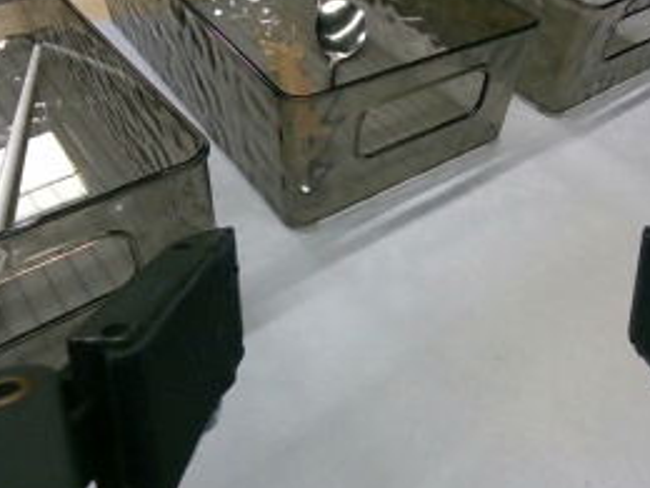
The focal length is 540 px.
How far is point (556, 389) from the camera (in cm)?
22.1
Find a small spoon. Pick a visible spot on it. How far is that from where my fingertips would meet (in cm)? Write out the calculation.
Where the fingertips would meet: pixel (440, 256), depth ≈ 11.4 cm
Small spoon: pixel (341, 16), depth ≈ 36.2 cm
Forward = object depth - fingertip depth = 36.2 - 11.4 = 24.8 cm
Right of the fingertips ≈ -4.5 cm
Down from the fingertips ≈ -14.4 cm
Distance = √(forward² + right² + down²) = √(24.8² + (-4.5)² + (-14.4)²) = 29.0 cm
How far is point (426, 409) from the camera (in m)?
0.21
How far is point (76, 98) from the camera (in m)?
0.31
